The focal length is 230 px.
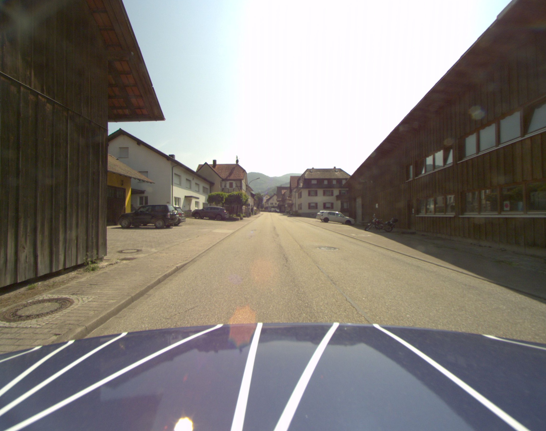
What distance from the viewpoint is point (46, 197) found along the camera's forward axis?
4122 mm

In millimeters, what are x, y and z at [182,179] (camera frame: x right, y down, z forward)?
(-11898, -4762, 28589)

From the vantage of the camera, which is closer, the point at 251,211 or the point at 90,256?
the point at 90,256

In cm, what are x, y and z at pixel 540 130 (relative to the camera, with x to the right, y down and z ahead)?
(773, -249, 697)

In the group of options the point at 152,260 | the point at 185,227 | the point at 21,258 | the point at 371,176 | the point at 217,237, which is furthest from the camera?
the point at 371,176

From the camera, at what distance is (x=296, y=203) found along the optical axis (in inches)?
2679

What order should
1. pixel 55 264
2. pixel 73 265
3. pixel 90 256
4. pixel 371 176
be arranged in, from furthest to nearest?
1. pixel 371 176
2. pixel 90 256
3. pixel 73 265
4. pixel 55 264

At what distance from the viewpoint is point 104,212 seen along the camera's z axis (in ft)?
18.9

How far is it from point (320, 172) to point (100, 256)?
5491 cm

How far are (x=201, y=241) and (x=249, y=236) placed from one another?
3.31 meters

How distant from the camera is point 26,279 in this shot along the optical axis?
379cm

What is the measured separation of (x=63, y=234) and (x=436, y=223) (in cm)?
1534

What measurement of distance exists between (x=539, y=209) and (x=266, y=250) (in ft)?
29.1

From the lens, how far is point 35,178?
12.8 ft

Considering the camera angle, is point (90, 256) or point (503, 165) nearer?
point (90, 256)

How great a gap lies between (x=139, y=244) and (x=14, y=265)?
21.1ft

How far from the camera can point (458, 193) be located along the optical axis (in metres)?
10.6

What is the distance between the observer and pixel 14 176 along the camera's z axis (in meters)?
3.54

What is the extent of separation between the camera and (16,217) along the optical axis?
11.8 ft

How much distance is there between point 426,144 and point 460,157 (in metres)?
3.42

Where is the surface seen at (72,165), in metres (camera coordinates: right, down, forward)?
(-4.45, -1.11, 4.71)

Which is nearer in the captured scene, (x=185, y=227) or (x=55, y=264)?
(x=55, y=264)

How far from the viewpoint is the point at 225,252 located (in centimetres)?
891
